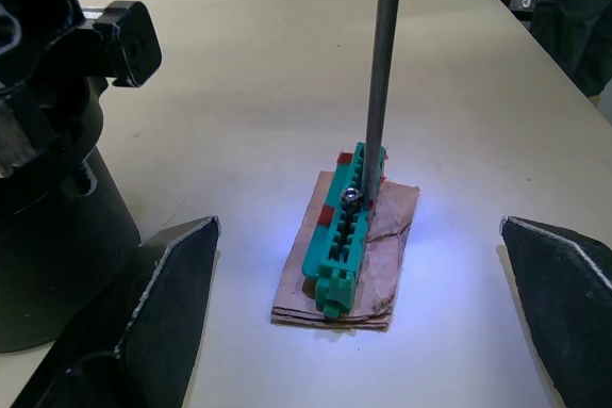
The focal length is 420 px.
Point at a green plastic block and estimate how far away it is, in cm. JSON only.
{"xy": [334, 254], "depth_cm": 9.3}
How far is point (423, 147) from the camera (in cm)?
13.6
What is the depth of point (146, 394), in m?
0.061
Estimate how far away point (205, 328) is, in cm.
9.3
